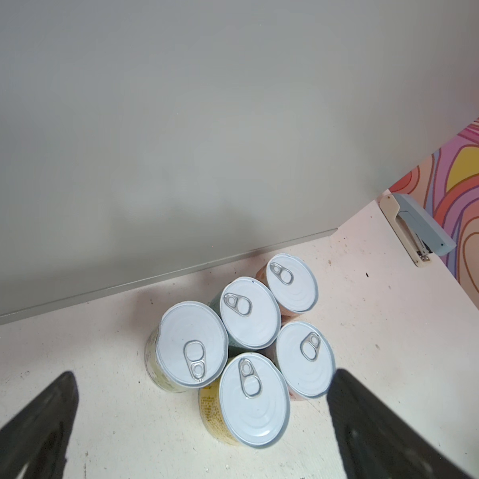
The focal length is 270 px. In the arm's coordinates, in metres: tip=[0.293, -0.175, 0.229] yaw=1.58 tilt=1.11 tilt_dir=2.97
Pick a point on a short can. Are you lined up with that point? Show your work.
Short can: pixel (185, 348)
Where the gripper would land if lowered vertically: (125, 421)
Error right in the picture ≈ 0.041 m
Error up in the picture ≈ 0.053 m
Picture right, in the arm's axes = (cos(yaw), sin(yaw)) = (cos(1.58), sin(1.58)) = (-0.009, 1.000)
Picture up, in the arm's axes = (-sin(yaw), cos(yaw)) = (-1.000, -0.009)
Move = error right · picture right + error up · picture up = 0.041 · (-0.009, 1.000) + 0.053 · (-1.000, -0.009) = (-0.053, 0.041) m
Goal = tip + move = (0.293, -0.175) + (-0.053, 0.041) = (0.240, -0.134) m
Length of the move = √((-0.053)² + 0.041²) = 0.067 m
Lined up (within 0.02 m)? 0.067 ≥ 0.02, so no
